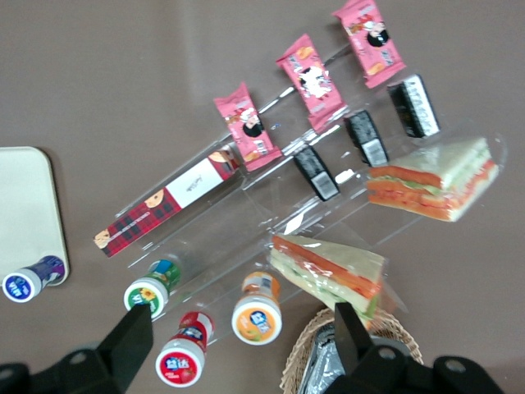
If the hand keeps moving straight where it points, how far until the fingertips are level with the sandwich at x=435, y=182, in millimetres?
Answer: 145
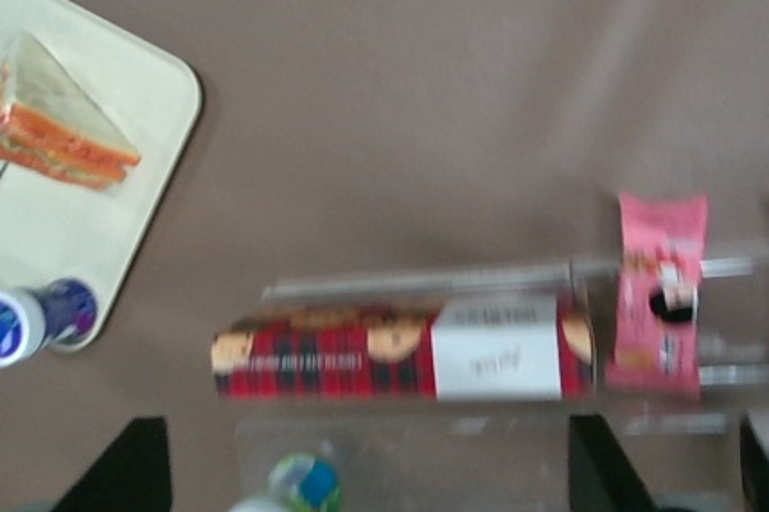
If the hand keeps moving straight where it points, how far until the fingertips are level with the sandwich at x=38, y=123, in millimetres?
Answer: 350
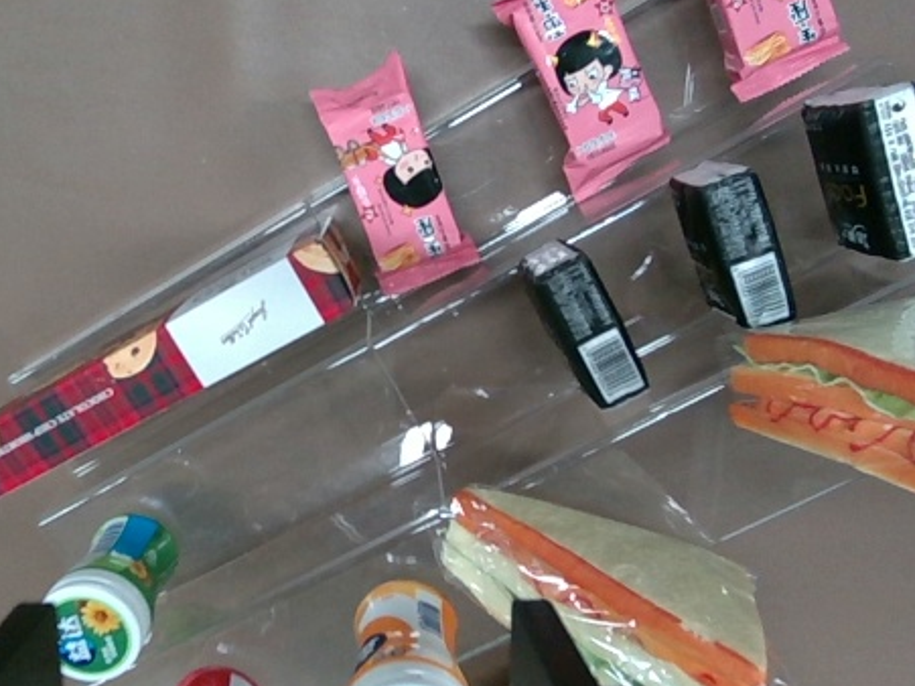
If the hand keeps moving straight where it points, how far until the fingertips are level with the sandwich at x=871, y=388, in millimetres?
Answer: 137
